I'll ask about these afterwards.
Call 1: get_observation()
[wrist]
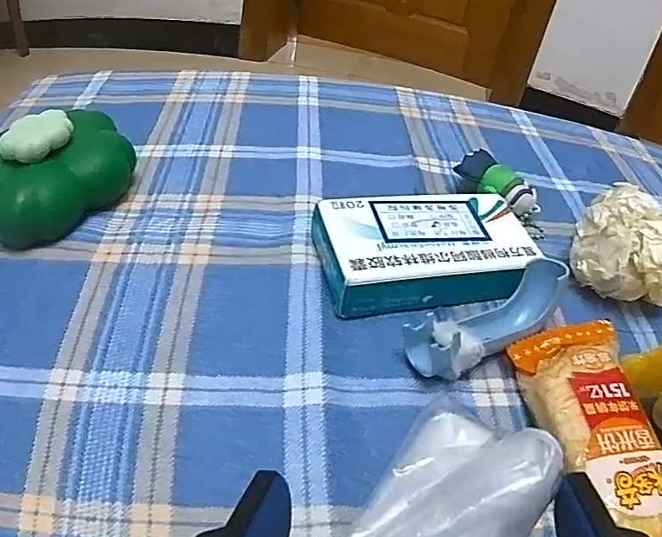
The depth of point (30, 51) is 1.8 m.
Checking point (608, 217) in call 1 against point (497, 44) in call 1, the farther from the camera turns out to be point (497, 44) in call 1.
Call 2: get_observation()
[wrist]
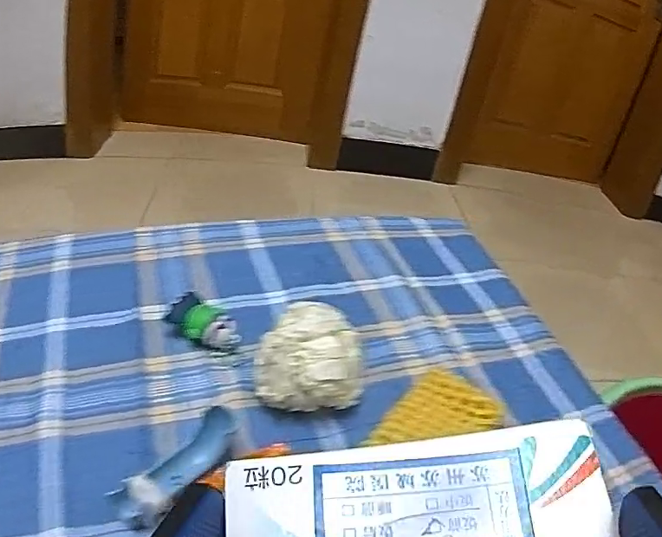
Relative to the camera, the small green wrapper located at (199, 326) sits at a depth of 0.3 m.
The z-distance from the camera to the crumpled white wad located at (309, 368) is 0.3 m.
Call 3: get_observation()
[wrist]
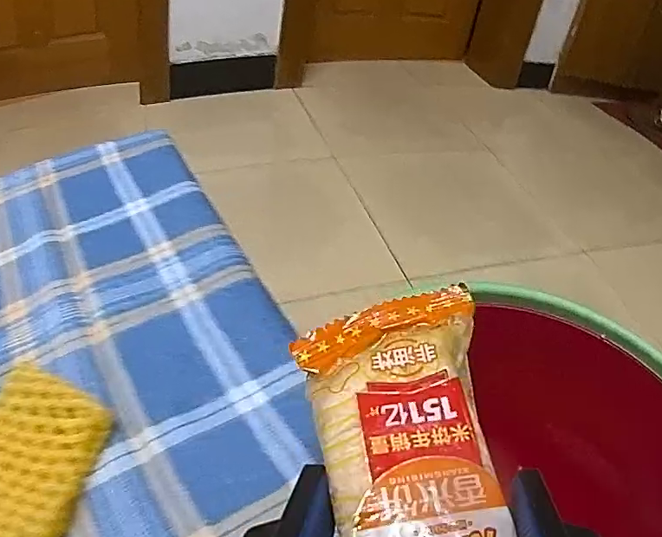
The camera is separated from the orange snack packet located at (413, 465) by 0.1 m.
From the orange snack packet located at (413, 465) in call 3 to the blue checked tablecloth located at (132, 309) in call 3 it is 0.2 m.
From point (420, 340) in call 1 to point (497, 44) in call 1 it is 1.8 m.
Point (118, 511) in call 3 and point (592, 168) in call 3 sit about 1.8 m from each other.
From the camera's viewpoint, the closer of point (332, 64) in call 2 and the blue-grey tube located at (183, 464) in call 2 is the blue-grey tube located at (183, 464) in call 2.
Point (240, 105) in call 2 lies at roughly 1.9 m from the camera.
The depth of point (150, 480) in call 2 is 0.2 m.
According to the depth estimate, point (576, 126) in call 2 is 2.1 m from the camera.
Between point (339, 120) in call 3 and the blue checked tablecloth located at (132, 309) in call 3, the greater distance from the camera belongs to point (339, 120) in call 3.
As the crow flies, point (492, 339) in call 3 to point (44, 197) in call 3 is 0.3 m.
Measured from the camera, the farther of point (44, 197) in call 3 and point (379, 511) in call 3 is point (44, 197) in call 3.
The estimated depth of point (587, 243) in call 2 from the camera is 1.7 m.
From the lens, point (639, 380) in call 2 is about 0.4 m away.
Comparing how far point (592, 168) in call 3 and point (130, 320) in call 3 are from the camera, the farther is point (592, 168) in call 3.
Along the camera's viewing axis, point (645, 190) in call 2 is 2.0 m out.
